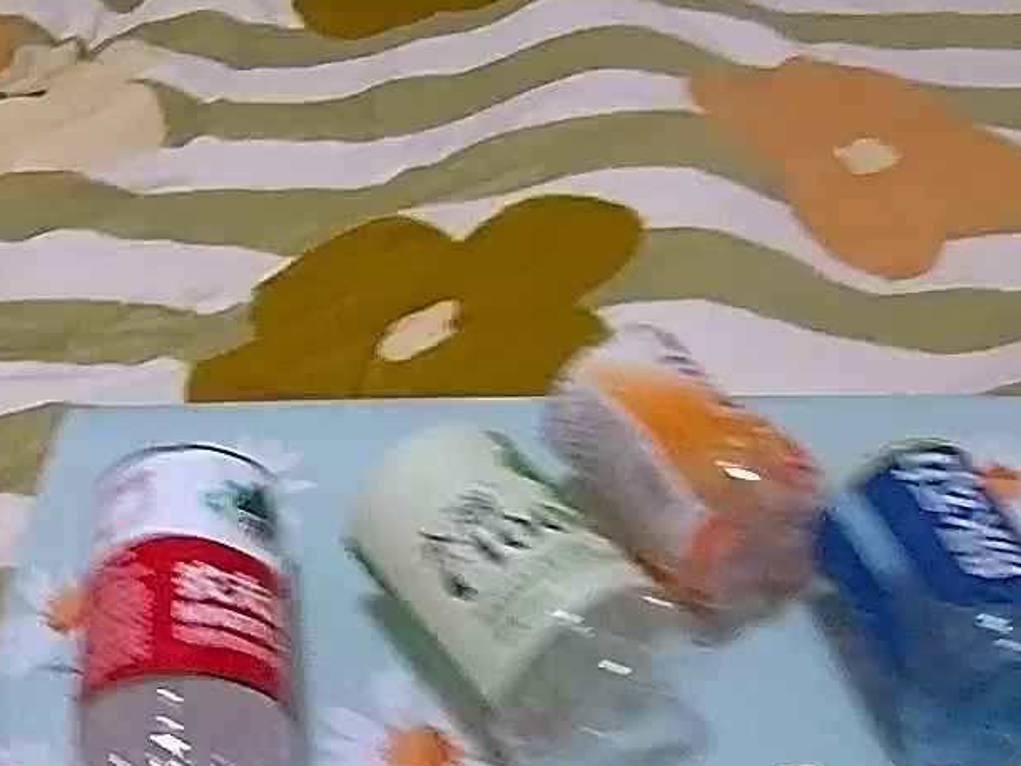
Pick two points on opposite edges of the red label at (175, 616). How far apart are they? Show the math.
Physical span: about 5.6 cm
Endpoints: (85, 615), (284, 618)
Span in pixels = sqrt((284 - 85)^2 + (618 - 615)^2) = 199 px
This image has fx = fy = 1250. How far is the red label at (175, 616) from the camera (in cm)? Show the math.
Depth = focal length * physical span / span in pixels = 1250 * 5.6 / 199 = 35.2 cm
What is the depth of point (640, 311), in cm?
72.0
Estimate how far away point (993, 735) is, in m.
0.322
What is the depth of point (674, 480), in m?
0.366
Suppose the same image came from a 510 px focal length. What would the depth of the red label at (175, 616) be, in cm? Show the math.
Depth = focal length * physical span / span in pixels = 510 * 5.6 / 199 = 14.4 cm
